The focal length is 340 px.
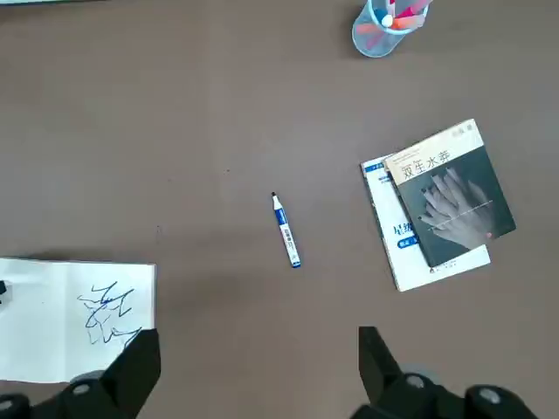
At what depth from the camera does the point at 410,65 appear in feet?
1.931

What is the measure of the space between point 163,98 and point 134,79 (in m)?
0.058

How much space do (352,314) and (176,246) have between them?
334 mm

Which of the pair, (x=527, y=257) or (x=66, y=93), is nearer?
(x=66, y=93)

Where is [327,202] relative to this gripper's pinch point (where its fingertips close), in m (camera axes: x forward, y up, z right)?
(0.439, 0.069, 0.090)

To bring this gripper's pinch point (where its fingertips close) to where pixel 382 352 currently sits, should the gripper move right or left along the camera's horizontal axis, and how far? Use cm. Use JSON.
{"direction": "right", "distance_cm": 4.3}

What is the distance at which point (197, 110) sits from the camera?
580 mm

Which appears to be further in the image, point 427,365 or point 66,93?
point 427,365

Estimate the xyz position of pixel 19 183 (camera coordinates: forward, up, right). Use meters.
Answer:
(0.575, 0.047, -0.448)

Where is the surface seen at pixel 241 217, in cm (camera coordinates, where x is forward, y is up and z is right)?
(59.0, -1.2, -6.8)

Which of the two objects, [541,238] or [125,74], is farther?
[541,238]

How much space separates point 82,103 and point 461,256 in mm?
711

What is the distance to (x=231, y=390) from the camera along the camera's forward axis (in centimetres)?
60.6

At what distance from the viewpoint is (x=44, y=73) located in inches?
22.38

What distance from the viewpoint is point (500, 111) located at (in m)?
0.598

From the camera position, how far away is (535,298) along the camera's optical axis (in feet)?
2.023

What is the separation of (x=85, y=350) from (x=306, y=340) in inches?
15.23

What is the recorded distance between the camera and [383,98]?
0.590 metres

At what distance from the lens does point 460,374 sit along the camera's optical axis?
0.618 meters

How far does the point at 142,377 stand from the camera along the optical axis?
12.3 cm

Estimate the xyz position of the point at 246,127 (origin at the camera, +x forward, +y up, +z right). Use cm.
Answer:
(58.4, 14.4, -5.8)

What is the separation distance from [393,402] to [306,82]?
0.567m

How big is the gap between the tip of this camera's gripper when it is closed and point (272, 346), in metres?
0.486

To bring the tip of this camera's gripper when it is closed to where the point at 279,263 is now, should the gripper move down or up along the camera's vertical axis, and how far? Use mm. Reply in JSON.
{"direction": "down", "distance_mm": 37}

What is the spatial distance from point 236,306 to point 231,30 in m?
0.481
